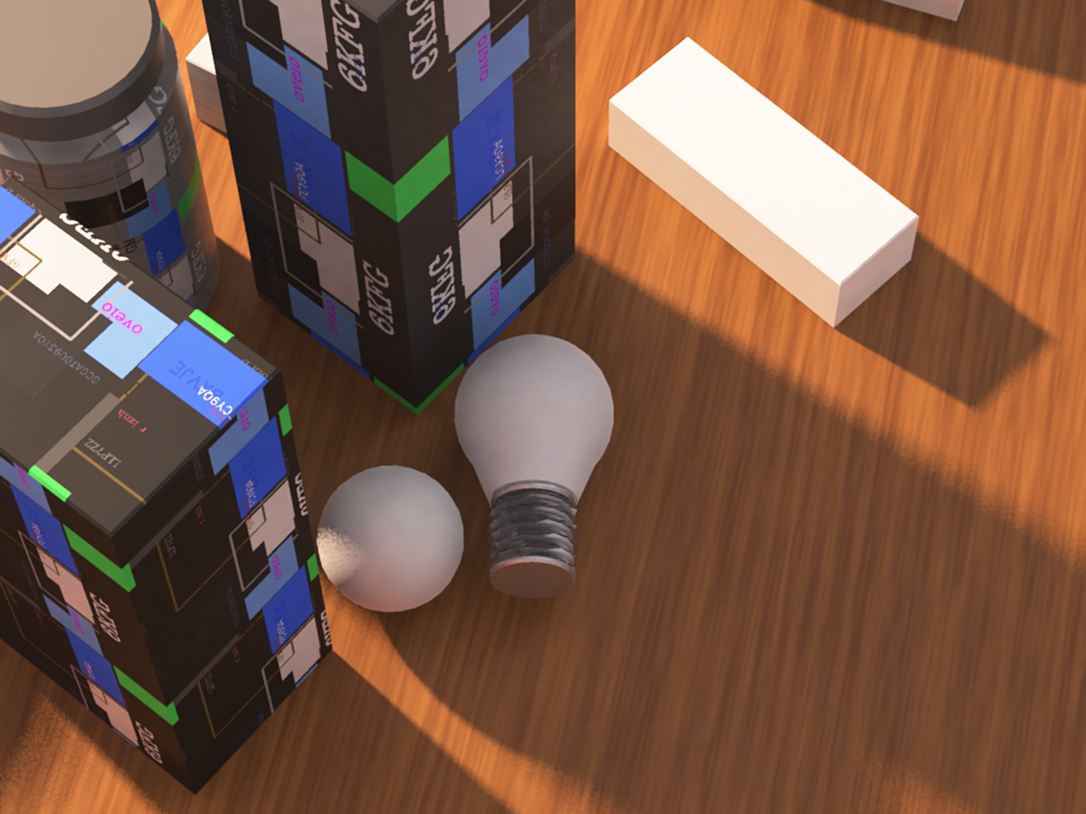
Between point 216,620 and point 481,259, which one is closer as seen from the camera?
point 216,620

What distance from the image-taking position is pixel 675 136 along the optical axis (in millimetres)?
838

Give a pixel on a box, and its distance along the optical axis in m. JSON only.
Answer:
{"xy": [146, 500], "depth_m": 0.621}

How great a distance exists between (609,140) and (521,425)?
13.8 cm

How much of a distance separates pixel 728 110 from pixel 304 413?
0.546ft

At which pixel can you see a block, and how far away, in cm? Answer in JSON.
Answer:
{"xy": [762, 181], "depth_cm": 82.9}

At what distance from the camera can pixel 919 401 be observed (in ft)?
2.682

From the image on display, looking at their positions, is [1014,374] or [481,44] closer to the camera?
[481,44]

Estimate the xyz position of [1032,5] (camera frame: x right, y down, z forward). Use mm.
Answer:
(166, -136, 896)

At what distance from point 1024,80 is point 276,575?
327mm

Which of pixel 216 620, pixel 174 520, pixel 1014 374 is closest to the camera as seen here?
pixel 174 520

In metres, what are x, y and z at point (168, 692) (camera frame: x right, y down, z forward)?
(-0.099, 0.075, 0.695)

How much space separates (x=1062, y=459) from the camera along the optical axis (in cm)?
80.6

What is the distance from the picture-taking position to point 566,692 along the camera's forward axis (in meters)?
0.769

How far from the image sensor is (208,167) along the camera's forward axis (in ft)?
2.838

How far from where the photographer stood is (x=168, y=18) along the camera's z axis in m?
0.897

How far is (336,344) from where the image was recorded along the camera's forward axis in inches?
32.32

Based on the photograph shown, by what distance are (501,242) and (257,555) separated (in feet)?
0.480

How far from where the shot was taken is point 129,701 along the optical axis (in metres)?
0.724
